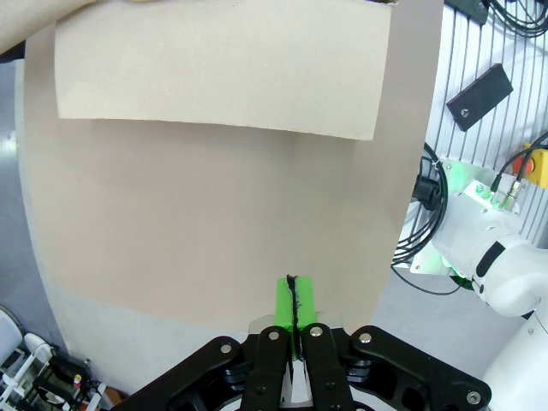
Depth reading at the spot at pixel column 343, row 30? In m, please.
0.228 metres
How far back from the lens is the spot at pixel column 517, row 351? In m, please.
0.255 metres
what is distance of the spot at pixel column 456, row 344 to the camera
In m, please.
1.166 metres
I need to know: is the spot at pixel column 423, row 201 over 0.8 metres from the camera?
nope
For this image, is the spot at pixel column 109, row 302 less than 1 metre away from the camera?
yep
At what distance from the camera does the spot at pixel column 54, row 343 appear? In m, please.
1.884 metres
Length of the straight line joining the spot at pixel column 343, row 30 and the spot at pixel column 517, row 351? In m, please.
0.398 metres
